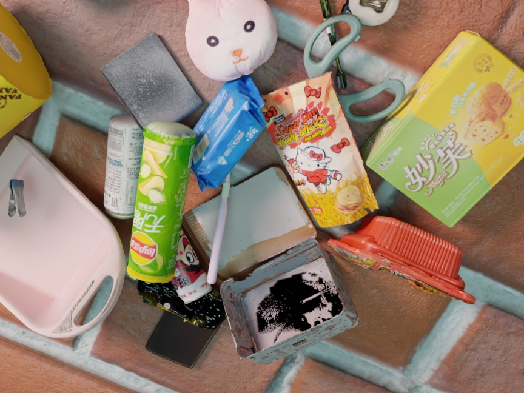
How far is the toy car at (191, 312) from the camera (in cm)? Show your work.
Endpoints: (142, 299), (225, 310)
Physical span ≈ 13.4 cm
Span in pixels = √((225 − 142)² + (310 − 299)²) = 84 px
Focal length ≈ 560 px
Distance = focal length × physical span ÷ span in pixels = 560 × 13.4 ÷ 84 = 89.3 cm
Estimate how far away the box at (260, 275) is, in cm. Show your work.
Endpoints: (235, 183), (306, 347)
Physical span ≈ 27.1 cm
Span in pixels = √((306 − 235)² + (347 − 183)²) = 179 px
Distance = focal length × physical span ÷ span in pixels = 560 × 27.1 ÷ 179 = 84.8 cm
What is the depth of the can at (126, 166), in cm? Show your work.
Endpoints: (126, 114), (120, 218)
Physical span ≈ 15.4 cm
Span in pixels = √((126 − 120)² + (218 − 114)²) = 104 px
Distance = focal length × physical span ÷ span in pixels = 560 × 15.4 ÷ 104 = 82.9 cm
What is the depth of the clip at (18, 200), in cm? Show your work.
Endpoints: (18, 179), (18, 216)
Physical span ≈ 5.5 cm
Span in pixels = 216 − 179 = 37 px
Distance = focal length × physical span ÷ span in pixels = 560 × 5.5 ÷ 37 = 83.2 cm
